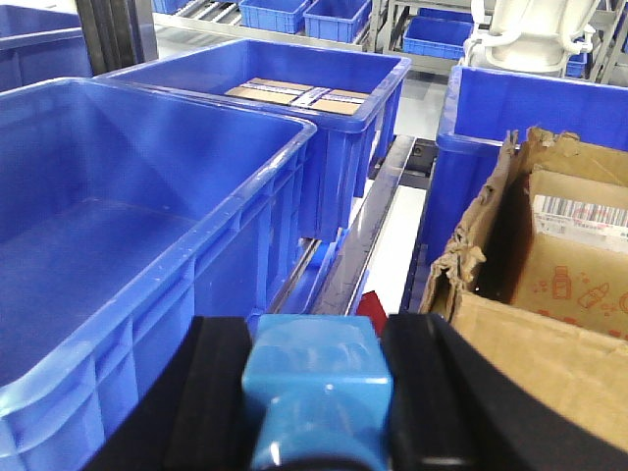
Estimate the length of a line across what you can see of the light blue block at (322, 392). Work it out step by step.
True size ≈ 2.7 cm
Endpoints: (243, 392), (392, 392)
Apparent size = 392 − 243 = 149 px
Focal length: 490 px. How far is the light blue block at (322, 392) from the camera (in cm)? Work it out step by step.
Depth = focal length × true size / apparent size = 490 × 2.7 / 149 = 8.9 cm
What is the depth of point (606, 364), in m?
0.217
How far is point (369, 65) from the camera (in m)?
0.966
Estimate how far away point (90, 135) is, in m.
0.627
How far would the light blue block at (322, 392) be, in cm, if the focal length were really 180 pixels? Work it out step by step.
Depth = focal length × true size / apparent size = 180 × 2.7 / 149 = 3.3 cm
